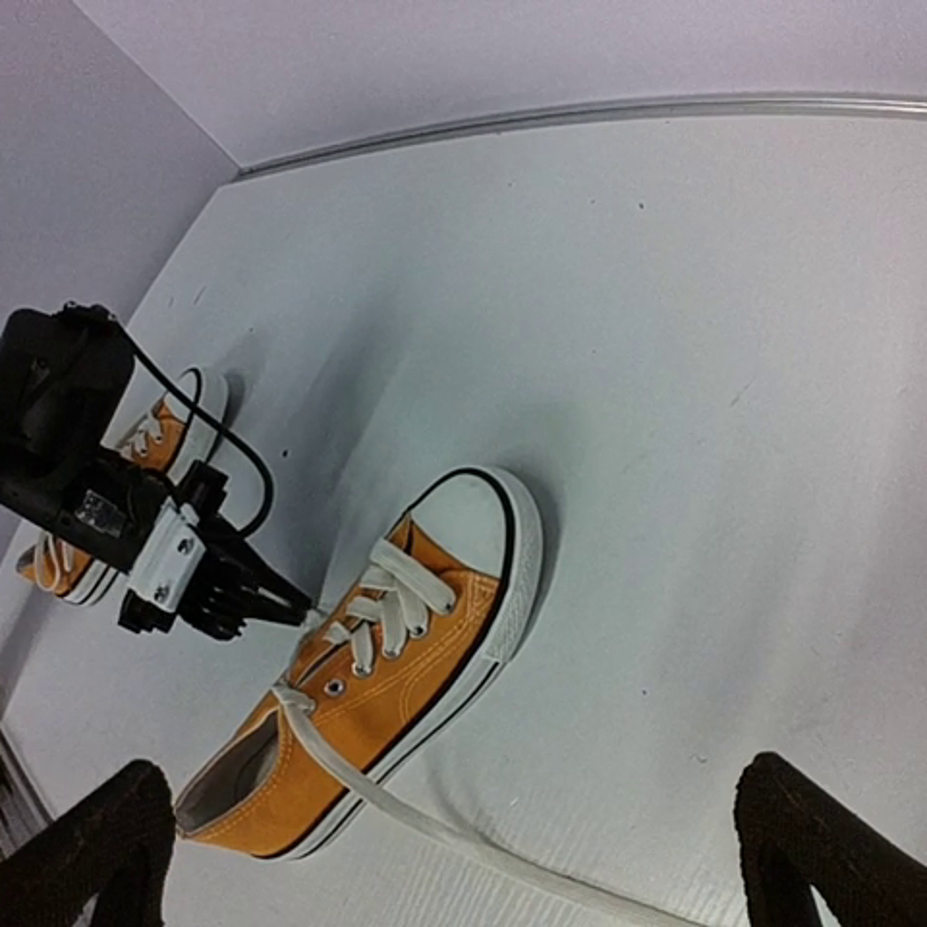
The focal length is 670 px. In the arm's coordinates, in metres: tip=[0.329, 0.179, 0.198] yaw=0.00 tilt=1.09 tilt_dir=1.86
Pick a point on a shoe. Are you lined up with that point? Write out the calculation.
Shoe: at (433, 618)
Going straight down, the gripper lands at: (688, 806)
Gap right in the picture ≈ -0.102 m
Gap up in the picture ≈ 0.093 m
Picture right, in the arm's axes = (cos(yaw), sin(yaw)) = (cos(0.00), sin(0.00)) = (1.000, 0.000)
Picture up, in the arm's axes = (-sin(yaw), cos(yaw)) = (0.000, 1.000)
Move = gap right × picture right + gap up × picture up = -0.102 × (1.000, 0.000) + 0.093 × (0.000, 1.000) = (-0.102, 0.093) m
Target = tip + move = (0.329, 0.179) + (-0.102, 0.093) = (0.227, 0.272) m
Distance to move = √((-0.102)² + 0.093²) = 0.138 m
Lined up (within 0.02 m)? 0.138 ≥ 0.02, so no
